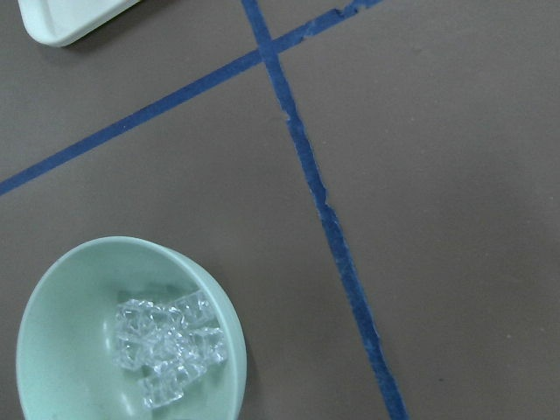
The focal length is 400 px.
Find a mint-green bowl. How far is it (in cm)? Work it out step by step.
Location: (68, 378)
Edges: (20, 328), (241, 328)
Size in the image = 241 - 20 = 221 px
Physical size ≈ 12.8 cm
Depth = focal length × physical size / size in the image = 400 × 12.8 / 221 = 23.2 cm
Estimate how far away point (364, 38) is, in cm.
23.8
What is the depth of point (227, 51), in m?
0.27
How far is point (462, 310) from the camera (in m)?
0.21
